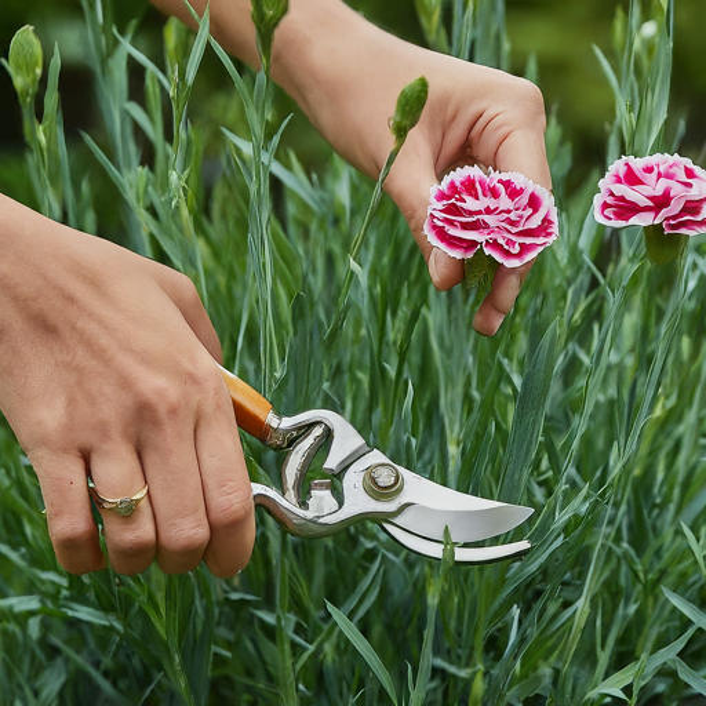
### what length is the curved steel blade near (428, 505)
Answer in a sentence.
Tip to tip, the curved steel blade near (428, 505) measures about 2.9 inches.

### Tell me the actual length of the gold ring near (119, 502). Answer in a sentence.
The object referred to as the gold ring near (119, 502) is roughly 0.7 inches long.

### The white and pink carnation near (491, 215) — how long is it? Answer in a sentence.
Along its longest axis, the white and pink carnation near (491, 215) measures 2.1 inches.

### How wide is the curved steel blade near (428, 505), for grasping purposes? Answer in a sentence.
The width of the curved steel blade near (428, 505) is 0.9 inches.

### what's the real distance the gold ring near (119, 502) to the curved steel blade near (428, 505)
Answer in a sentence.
distance from the gold ring near (119, 502) to the curved steel blade near (428, 505) is roughly 5.3 inches

